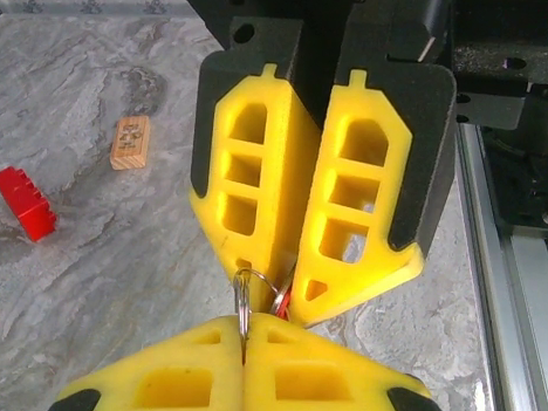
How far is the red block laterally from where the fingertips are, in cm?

Something like 16.8 cm left.

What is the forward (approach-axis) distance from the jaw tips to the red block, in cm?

Around 24.1 cm forward.

